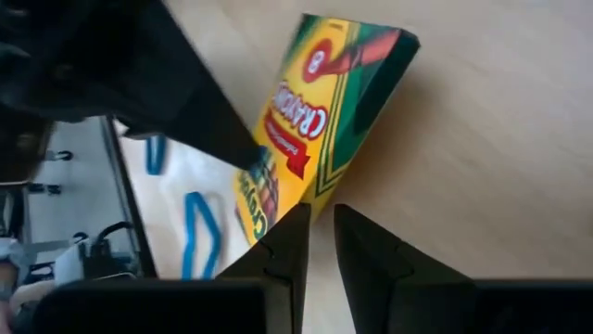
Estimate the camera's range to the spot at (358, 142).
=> 11.1 centimeters.
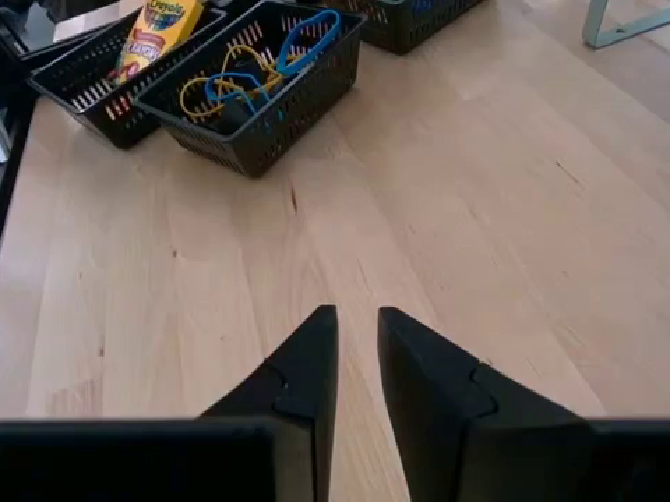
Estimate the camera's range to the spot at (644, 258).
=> 23.9 centimeters.
